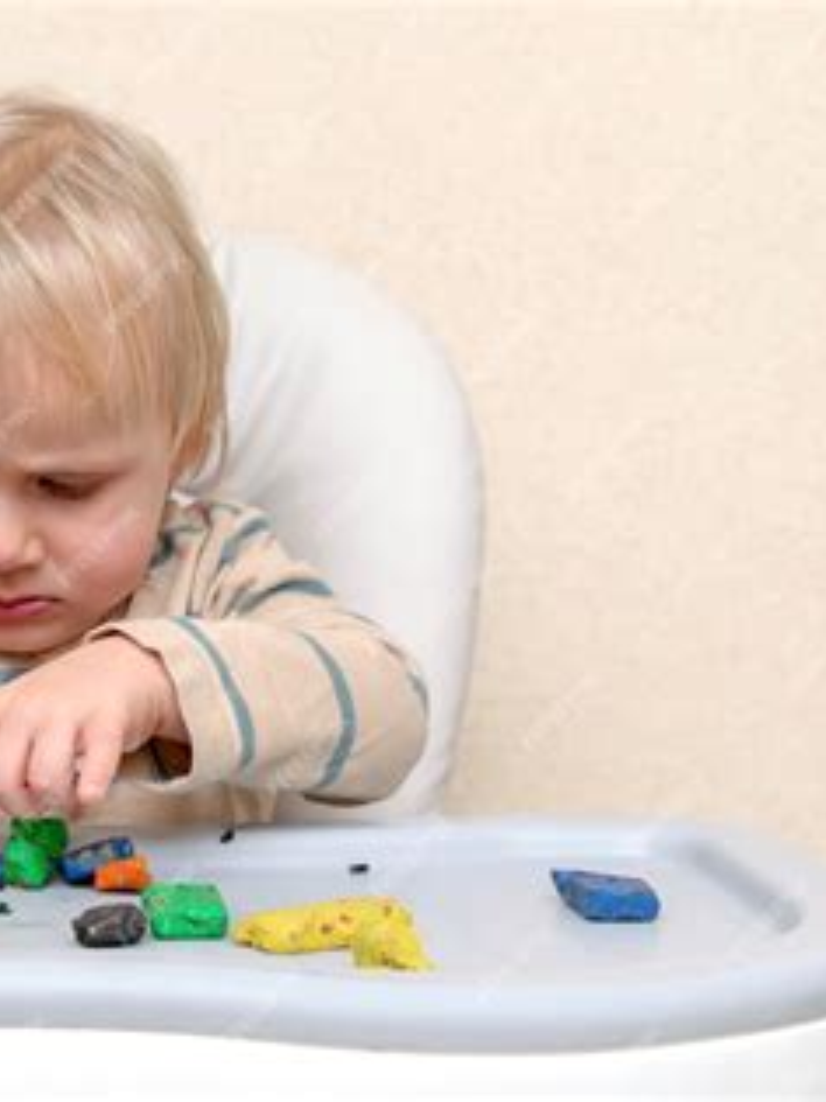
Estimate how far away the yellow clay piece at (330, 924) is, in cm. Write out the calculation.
Opposite edges: (230, 936), (408, 914)
Physical size ≈ 4.9 cm
Size in pixels = √((408 - 230)² + (936 - 914)²) = 179 px
Focal length ≈ 3960 px
Depth = focal length × physical size / size in pixels = 3960 × 4.9 / 179 = 108.4 cm
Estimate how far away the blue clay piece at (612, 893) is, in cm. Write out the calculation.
Opposite edges: (556, 892), (661, 904)
Physical size ≈ 3.0 cm
Size in pixels = √((661 - 556)² + (904 - 892)²) = 106 px
Depth = focal length × physical size / size in pixels = 3960 × 3.0 / 106 = 112.1 cm
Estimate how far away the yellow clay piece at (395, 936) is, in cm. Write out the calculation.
Opposite edges: (350, 949), (426, 949)
Physical size ≈ 2.0 cm
Size in pixels = 426 - 350 = 76 px
Depth = focal length × physical size / size in pixels = 3960 × 2.0 / 76 = 104.2 cm
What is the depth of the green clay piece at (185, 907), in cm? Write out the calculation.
Opposite edges: (143, 909), (229, 909)
Physical size ≈ 2.4 cm
Size in pixels = 229 - 143 = 86 px
Depth = focal length × physical size / size in pixels = 3960 × 2.4 / 86 = 110.5 cm
